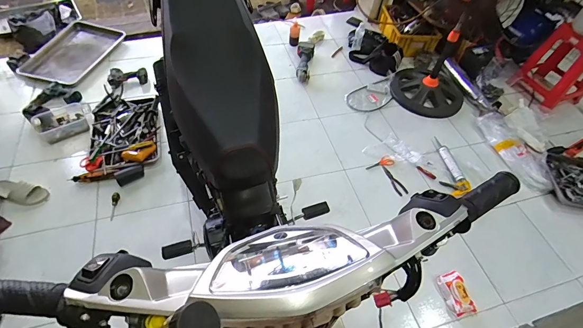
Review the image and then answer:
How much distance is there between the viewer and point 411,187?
5.651ft

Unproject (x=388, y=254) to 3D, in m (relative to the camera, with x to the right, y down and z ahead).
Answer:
(0.097, 0.090, 0.315)

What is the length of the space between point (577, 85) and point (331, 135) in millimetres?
1754

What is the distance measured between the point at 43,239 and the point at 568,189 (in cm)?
262.8

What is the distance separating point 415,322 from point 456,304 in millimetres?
195

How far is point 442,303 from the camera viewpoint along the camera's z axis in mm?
1331

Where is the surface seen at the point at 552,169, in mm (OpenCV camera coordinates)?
(1468, 31, 1785)

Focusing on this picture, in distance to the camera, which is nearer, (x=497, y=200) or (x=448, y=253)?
(x=497, y=200)

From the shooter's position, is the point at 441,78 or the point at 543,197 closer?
the point at 543,197

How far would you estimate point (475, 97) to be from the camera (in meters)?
2.154

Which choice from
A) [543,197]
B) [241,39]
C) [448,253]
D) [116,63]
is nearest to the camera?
[241,39]

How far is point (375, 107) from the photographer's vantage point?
2145 mm

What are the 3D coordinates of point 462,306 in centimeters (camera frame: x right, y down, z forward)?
(70.5, 58.7, 130.6)

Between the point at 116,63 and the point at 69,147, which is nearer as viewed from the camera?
the point at 69,147

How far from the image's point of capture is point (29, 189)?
1506mm

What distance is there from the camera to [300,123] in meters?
2.013

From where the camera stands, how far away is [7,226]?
1.416 meters

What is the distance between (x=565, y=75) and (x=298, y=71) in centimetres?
185.5

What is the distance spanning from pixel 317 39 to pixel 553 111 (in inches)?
68.25

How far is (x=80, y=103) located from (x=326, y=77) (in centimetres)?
153.3

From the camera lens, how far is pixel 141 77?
2027 millimetres

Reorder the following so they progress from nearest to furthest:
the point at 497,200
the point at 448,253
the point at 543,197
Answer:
the point at 497,200
the point at 448,253
the point at 543,197

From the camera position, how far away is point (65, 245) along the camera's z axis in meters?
1.402
